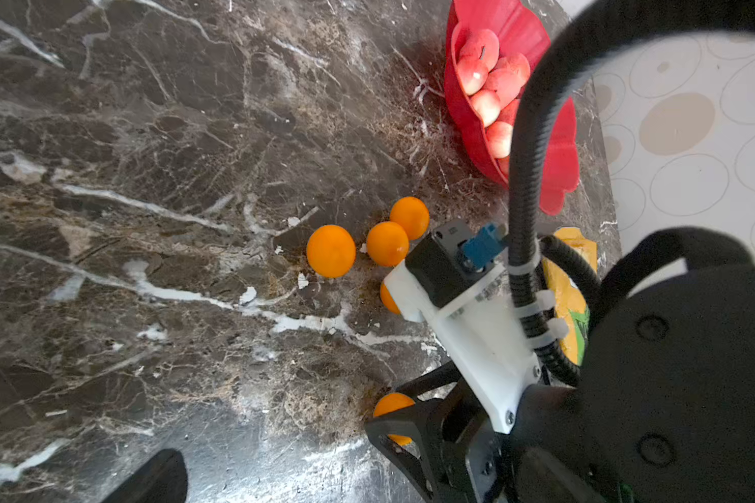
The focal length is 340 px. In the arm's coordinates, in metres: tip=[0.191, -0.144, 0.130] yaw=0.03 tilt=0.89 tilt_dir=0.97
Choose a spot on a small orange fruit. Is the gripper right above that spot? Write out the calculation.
Small orange fruit: pixel (330, 251)
Where the gripper would land: (222, 410)
Gap right in the picture ≈ 0.054 m
Gap up in the picture ≈ 0.089 m
Picture right, in the arm's axes = (cos(yaw), sin(yaw)) = (cos(0.03), sin(0.03)) = (1.000, 0.030)
Picture up, in the arm's axes = (-sin(yaw), cos(yaw)) = (-0.030, 1.000)
Move = gap right × picture right + gap up × picture up = 0.054 × (1.000, 0.030) + 0.089 × (-0.030, 1.000) = (0.051, 0.091) m
Goal = tip + move = (0.191, -0.144) + (0.051, 0.091) = (0.242, -0.053) m
Distance to move = √(0.051² + 0.091²) = 0.104 m
Lined up (within 0.02 m)? 0.104 ≥ 0.02, so no
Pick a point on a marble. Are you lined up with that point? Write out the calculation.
Marble: pixel (123, 130)
Where the gripper would land: (222, 410)
Gap right in the picture ≈ -0.063 m
Gap up in the picture ≈ 0.141 m
Picture right, in the arm's axes = (cos(yaw), sin(yaw)) = (cos(0.03), sin(0.03)) = (1.000, 0.030)
Picture up, in the arm's axes = (-sin(yaw), cos(yaw)) = (-0.030, 1.000)
Move = gap right × picture right + gap up × picture up = -0.063 × (1.000, 0.030) + 0.141 × (-0.030, 1.000) = (-0.067, 0.139) m
Goal = tip + move = (0.191, -0.144) + (-0.067, 0.139) = (0.124, -0.005) m
Distance to move = √((-0.067)² + 0.139²) = 0.154 m
Lined up (within 0.02 m)? 0.154 ≥ 0.02, so no
